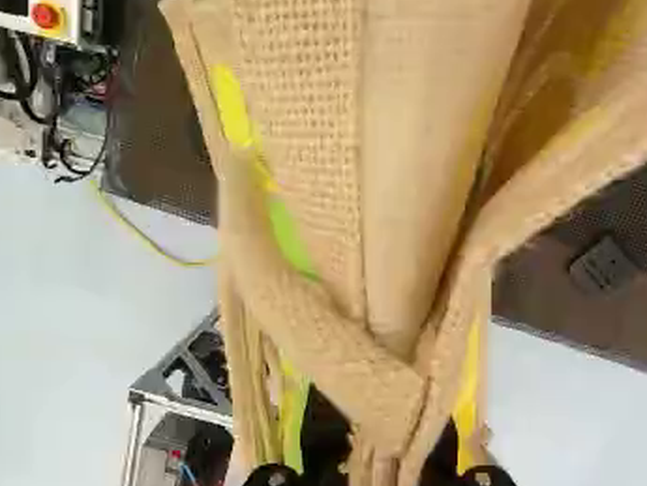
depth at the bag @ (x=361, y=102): 8.3 cm.
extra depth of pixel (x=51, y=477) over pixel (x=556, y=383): 26.1 cm.
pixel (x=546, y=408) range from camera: 119.2 cm.
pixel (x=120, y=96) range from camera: 52.3 cm.
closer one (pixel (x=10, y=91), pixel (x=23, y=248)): Pixel (x=10, y=91).
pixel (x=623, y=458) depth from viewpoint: 118.7 cm.
